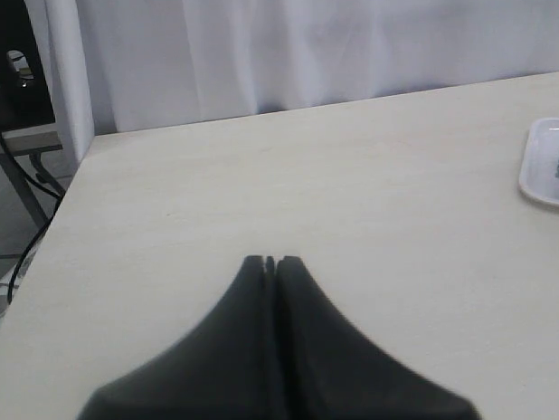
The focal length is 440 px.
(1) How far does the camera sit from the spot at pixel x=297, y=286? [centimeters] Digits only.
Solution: 9.9
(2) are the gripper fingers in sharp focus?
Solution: no, they look dark and blurry.
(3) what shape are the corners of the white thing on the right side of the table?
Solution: the corners you can see are rounded.
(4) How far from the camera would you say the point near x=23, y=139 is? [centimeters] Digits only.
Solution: 70.5
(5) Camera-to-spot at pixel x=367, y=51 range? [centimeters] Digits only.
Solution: 66.9
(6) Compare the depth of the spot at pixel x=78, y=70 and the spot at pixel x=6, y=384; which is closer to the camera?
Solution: spot at pixel x=6, y=384
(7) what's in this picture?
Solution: a mostly bare pale tabletop with a white curtain behind it, a bit of a white tray-like thing at the right edge, and dark gripper fingers poking in from the bottom.
